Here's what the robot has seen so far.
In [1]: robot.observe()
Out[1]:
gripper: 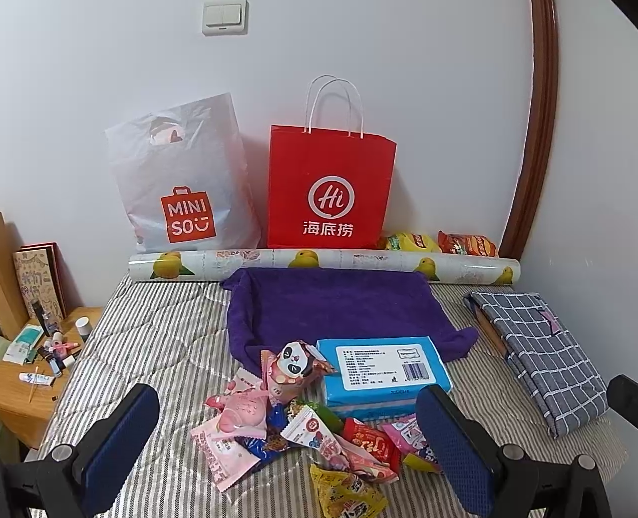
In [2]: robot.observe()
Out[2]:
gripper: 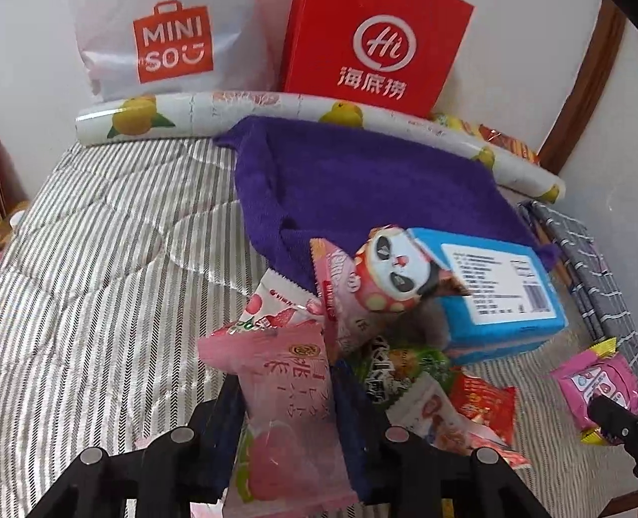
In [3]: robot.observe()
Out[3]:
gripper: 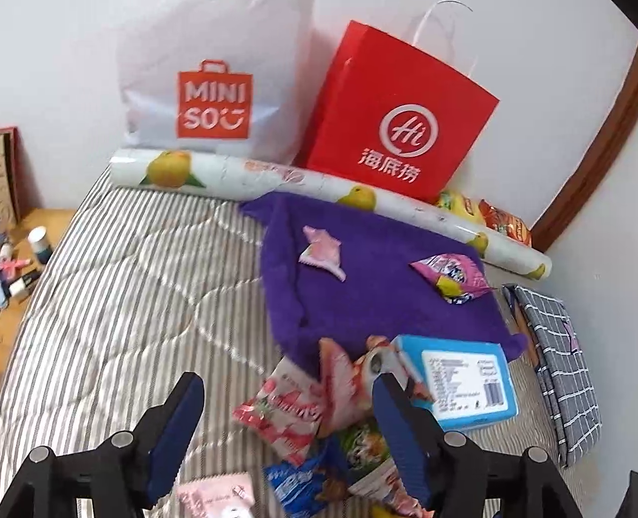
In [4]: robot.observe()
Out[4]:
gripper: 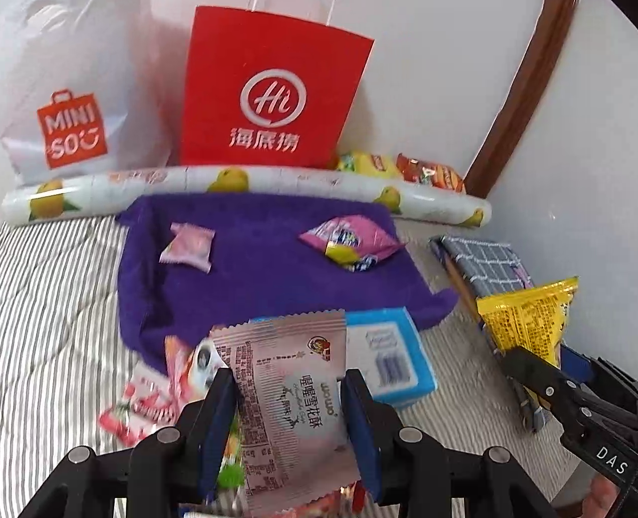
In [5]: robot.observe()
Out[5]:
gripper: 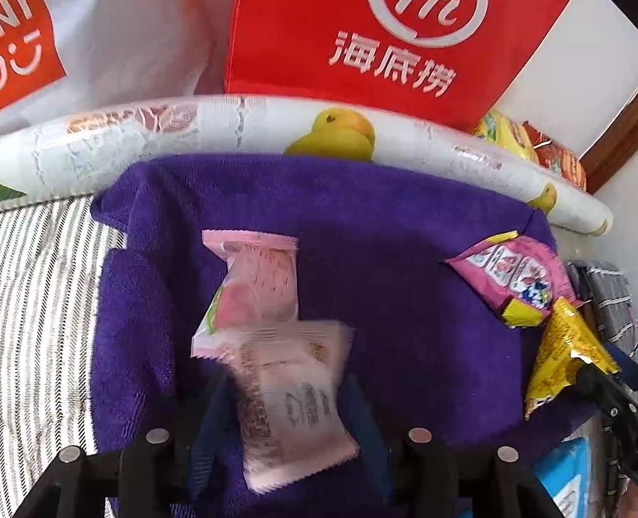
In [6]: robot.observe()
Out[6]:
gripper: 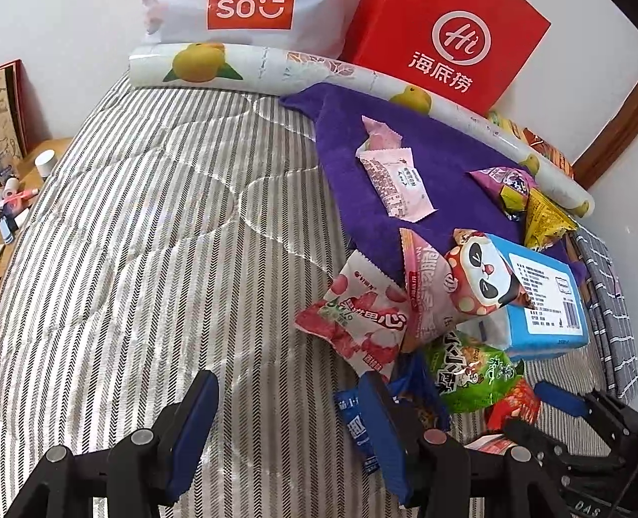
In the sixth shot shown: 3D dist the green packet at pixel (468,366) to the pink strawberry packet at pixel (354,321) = 78 mm
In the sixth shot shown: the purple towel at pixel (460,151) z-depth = 369 mm
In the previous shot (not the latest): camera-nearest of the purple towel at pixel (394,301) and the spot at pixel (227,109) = The spot at pixel (227,109)
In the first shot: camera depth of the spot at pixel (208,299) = 499 mm
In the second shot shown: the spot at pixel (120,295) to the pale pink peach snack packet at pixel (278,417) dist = 160 mm
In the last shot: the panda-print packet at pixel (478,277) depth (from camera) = 162 mm
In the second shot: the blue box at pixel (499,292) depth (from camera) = 193 mm
